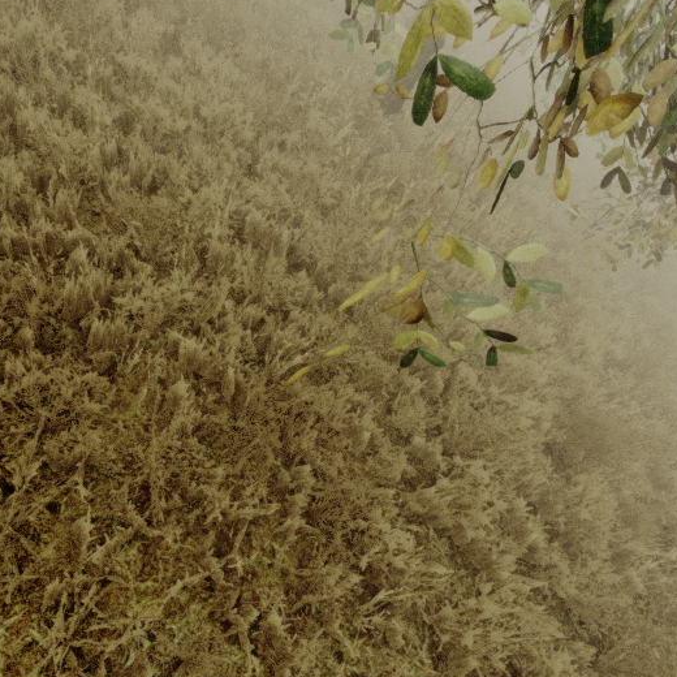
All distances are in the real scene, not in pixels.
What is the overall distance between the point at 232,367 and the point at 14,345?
4.93ft

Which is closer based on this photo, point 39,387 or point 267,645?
point 39,387

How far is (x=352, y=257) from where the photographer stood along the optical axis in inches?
172

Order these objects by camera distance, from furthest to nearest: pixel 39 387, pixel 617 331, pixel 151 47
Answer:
pixel 617 331 → pixel 151 47 → pixel 39 387

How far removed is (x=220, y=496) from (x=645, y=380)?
6.08 m

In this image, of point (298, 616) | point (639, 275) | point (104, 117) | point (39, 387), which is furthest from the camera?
point (639, 275)

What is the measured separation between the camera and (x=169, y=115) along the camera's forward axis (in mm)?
4320

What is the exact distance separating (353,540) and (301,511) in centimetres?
46

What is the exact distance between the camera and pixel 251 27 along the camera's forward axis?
6.62 m

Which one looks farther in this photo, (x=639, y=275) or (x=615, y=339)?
(x=639, y=275)

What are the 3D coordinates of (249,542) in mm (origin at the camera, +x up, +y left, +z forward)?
(-1413, 625, 2786)

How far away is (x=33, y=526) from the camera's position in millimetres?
2236

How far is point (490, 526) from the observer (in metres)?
3.30

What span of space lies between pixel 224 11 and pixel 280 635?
768cm

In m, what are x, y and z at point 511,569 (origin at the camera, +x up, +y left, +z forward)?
(-1.86, -1.37, 3.39)

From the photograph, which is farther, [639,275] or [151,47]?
[639,275]

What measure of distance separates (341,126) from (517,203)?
399cm

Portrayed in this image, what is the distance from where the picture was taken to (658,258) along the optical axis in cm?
625

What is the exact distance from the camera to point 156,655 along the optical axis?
86.6 inches

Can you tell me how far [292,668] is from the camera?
2.43 metres

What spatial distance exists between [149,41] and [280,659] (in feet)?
22.5

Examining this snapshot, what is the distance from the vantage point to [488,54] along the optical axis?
14.9m

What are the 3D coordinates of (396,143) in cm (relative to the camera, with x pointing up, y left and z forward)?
(312, -90, 694)
